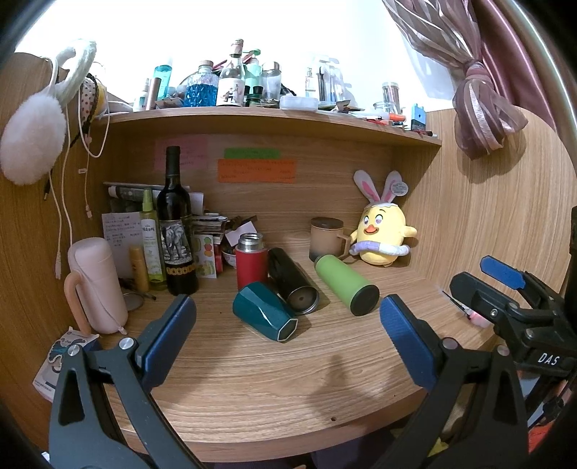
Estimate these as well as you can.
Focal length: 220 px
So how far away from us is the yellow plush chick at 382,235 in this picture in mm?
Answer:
547
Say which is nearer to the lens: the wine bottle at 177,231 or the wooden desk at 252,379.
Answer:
wooden desk
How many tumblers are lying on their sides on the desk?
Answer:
Three
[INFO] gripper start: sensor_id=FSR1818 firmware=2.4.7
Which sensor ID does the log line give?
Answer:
The log line gives the sensor ID as FSR1818.
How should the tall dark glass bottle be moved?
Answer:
Grip it firmly and keep it upright.
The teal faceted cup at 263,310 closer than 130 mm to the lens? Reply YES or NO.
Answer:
NO
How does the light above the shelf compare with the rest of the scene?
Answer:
The area above the shelf is very bright and washed out, while the rest is more evenly lit.
